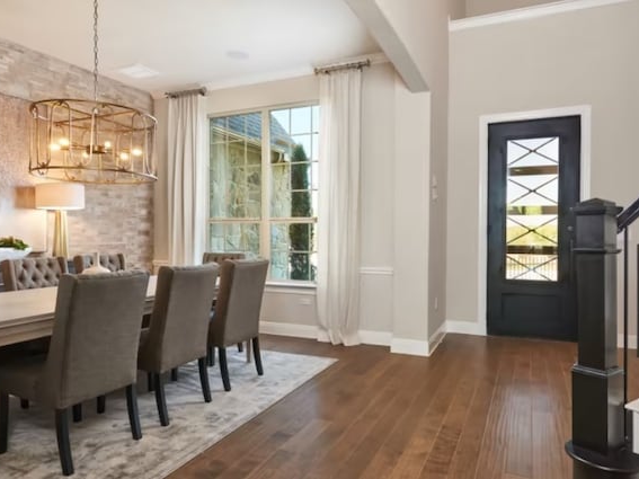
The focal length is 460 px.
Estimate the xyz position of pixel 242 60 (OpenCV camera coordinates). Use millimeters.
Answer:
(-854, -1995, 5108)

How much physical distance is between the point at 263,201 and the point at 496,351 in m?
3.06

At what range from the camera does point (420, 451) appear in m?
2.49

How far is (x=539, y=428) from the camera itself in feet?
9.13

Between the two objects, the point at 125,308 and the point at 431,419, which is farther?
the point at 431,419

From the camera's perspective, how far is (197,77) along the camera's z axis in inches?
221

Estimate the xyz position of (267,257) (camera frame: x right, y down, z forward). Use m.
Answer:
(-0.63, 0.22, 5.55)

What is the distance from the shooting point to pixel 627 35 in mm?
4644

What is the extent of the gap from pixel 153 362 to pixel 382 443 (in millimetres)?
1443

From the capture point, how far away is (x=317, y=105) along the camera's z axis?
529cm

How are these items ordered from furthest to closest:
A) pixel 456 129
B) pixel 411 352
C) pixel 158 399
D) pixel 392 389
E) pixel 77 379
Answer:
pixel 456 129
pixel 411 352
pixel 392 389
pixel 158 399
pixel 77 379

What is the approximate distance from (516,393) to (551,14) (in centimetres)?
395

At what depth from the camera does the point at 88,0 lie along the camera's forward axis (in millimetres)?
3788

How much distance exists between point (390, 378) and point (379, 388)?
26 centimetres

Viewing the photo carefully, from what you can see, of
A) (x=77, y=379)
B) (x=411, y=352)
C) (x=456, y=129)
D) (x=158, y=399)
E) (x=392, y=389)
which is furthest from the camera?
(x=456, y=129)

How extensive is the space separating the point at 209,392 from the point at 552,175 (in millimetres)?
4098

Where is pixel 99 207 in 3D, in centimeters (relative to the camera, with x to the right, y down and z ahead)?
(-265, -38, 549)

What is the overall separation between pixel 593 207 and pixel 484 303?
11.3 feet

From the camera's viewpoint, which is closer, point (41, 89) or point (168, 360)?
point (168, 360)

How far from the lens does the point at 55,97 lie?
196 inches

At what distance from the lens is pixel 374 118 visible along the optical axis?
4.94m

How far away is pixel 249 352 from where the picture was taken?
4.15m
